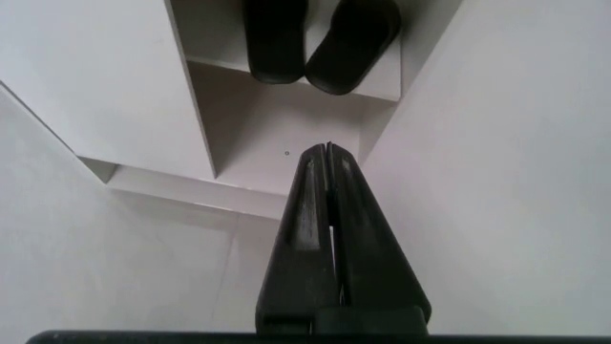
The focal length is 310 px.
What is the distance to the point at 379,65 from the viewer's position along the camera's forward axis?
0.46 meters

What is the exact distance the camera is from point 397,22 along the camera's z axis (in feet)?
1.49

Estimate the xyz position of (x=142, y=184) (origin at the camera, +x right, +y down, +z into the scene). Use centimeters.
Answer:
(-37.0, 3.3, 71.7)

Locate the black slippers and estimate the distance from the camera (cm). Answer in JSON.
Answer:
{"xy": [353, 34], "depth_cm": 43.6}

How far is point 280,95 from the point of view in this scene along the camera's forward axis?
669mm

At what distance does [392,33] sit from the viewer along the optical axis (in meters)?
0.45

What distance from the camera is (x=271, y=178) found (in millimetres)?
593

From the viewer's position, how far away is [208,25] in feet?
1.48

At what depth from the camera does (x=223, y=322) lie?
60.9cm

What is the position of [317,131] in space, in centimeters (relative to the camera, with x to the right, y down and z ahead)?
(2.8, -8.1, 64.6)

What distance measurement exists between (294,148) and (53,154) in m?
0.58

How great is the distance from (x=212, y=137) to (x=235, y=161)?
0.08 meters

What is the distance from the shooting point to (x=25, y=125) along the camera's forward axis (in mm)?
751

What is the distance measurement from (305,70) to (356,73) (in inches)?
2.71
